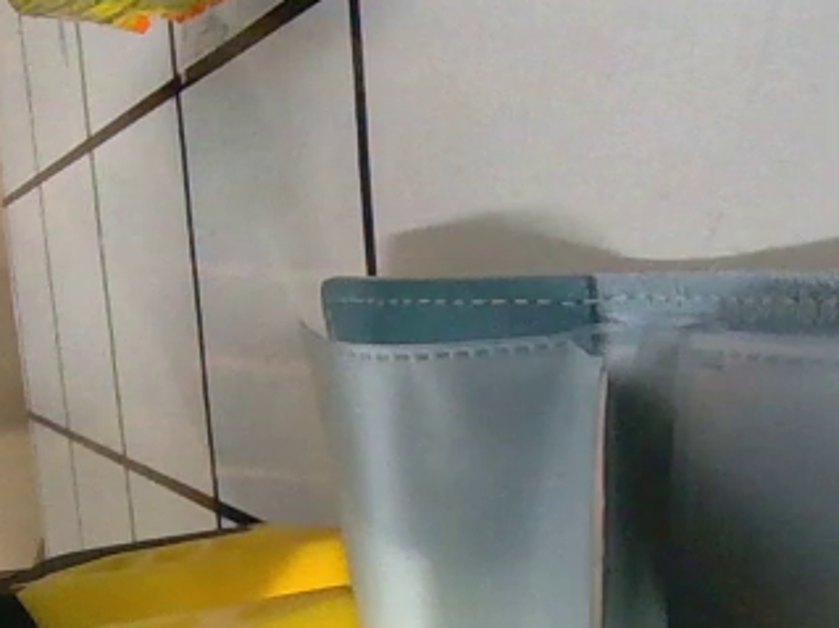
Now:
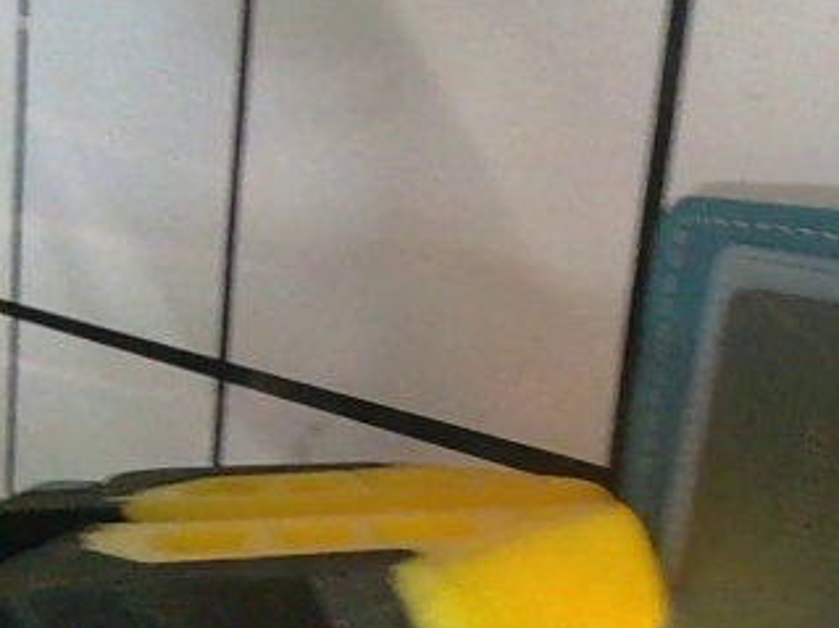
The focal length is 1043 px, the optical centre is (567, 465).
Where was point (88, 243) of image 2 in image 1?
[148, 408]
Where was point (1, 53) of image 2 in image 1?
[94, 263]
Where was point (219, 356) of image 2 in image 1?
[214, 495]
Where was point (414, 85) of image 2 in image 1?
[266, 281]
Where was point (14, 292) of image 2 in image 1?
[124, 448]
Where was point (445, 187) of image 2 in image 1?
[289, 360]
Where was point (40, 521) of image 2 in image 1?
moved
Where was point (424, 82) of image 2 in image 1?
[269, 279]
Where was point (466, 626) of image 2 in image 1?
out of view
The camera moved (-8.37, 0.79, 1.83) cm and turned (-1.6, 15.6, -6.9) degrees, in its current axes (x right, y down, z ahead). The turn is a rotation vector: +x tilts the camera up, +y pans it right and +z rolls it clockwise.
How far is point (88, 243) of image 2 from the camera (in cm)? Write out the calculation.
Same point in image 1: (148, 408)
Lens distortion: small
Without the rotation = (148, 408) rotated by (1.6, -15.6, 6.9) degrees = (-220, 289)
Parallax in x = -220 - 88 = -308 px
Pixels from centre = -220 - 567 = -787 px
Depth = (focal length * move right - pixels from centre * move ahead) / parallax = (1043 * (-8.37) - (-787) * 1.83) / (-308) = (-8729.91 - (-1440.21)) / (-308) = -7289.7 / (-308) = 23.7 cm
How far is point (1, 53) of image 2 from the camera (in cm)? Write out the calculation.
Same point in image 1: (94, 263)
Lens distortion: small
Without the rotation = (94, 263) rotated by (1.6, -15.6, 6.9) degrees = (-275, 107)
Parallax in x = -275 - 1 = -276 px
Pixels from centre = -275 - 567 = -842 px
Depth = (focal length * move right - pixels from centre * move ahead) / parallax = (1043 * (-8.37) - (-842) * 1.83) / (-276) = (-8729.91 - (-1540.86)) / (-276) = -7189.05 / (-276) = 26.0 cm
